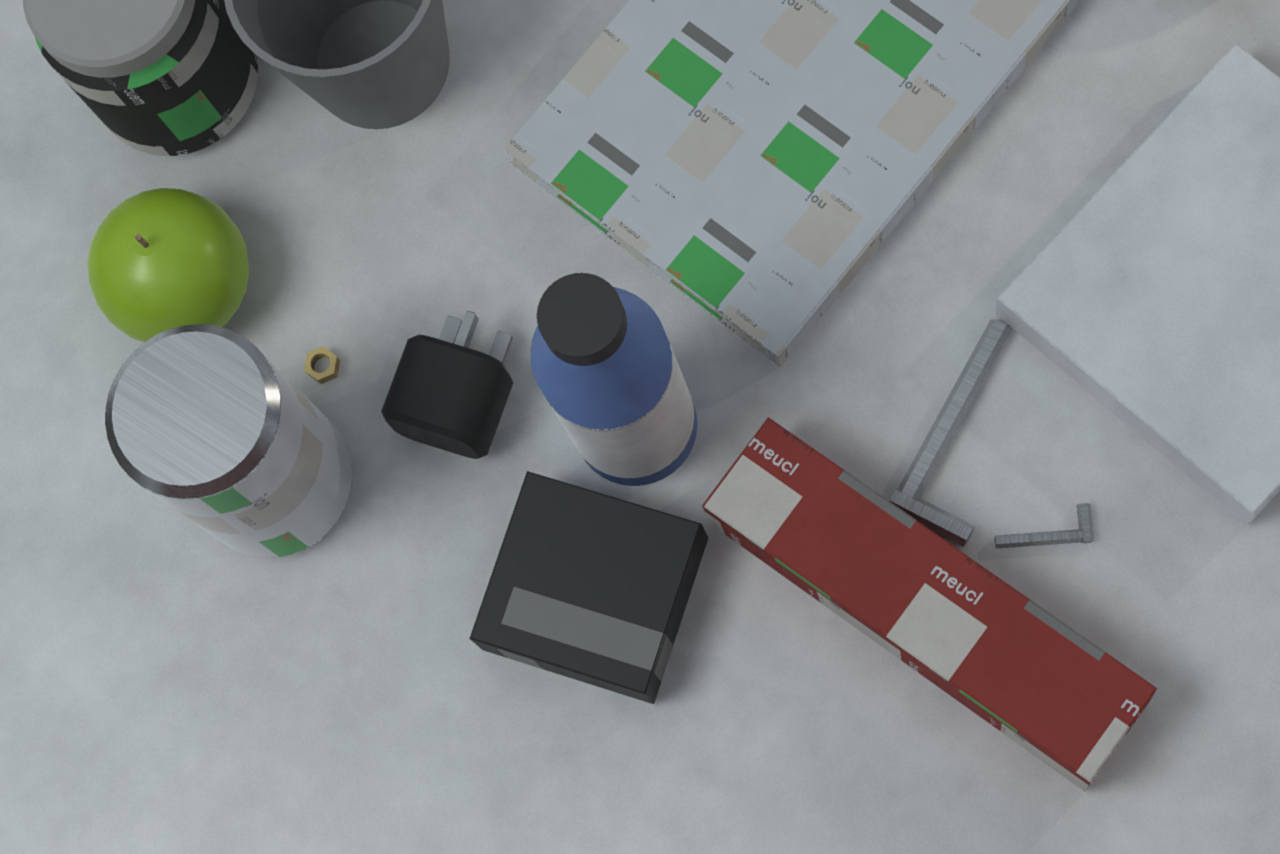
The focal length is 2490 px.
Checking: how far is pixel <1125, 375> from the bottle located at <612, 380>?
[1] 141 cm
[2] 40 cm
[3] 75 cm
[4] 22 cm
4
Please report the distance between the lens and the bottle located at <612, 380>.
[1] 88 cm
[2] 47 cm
1
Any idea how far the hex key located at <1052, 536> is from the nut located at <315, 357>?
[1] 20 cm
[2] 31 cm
2
